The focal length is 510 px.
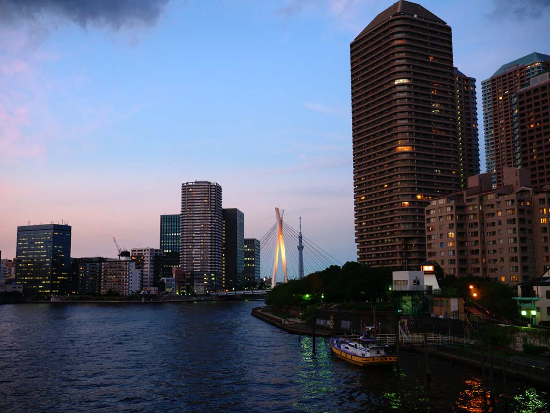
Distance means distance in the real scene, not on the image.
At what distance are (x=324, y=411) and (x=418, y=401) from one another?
9592 mm

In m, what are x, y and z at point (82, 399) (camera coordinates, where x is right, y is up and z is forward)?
(-21.60, -21.69, 57.53)

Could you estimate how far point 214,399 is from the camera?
5600cm

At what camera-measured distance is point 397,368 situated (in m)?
65.9

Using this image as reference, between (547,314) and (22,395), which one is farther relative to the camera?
(547,314)

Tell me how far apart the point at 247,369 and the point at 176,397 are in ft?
57.6

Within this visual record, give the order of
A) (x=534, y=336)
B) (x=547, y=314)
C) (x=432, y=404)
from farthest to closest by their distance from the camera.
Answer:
(x=547, y=314)
(x=534, y=336)
(x=432, y=404)

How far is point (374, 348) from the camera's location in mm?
68438

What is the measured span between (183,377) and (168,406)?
49.2 feet

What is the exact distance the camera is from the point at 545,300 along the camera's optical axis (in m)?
76.6

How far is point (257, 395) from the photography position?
5778 cm

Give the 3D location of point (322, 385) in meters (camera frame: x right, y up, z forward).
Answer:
(5.65, -21.27, 60.81)

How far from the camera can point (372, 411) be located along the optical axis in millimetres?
49938

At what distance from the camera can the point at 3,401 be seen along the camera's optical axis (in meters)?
56.8

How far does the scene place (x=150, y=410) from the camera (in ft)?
172

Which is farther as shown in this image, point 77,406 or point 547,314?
point 547,314

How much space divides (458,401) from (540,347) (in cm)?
1722

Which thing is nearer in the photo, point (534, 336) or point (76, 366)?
point (534, 336)

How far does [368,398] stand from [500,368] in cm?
1668

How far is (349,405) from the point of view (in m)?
52.1

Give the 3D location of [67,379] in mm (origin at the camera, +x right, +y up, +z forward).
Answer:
(-27729, -23101, 68312)

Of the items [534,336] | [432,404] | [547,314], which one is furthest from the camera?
[547,314]

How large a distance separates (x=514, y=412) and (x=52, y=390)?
2025 inches
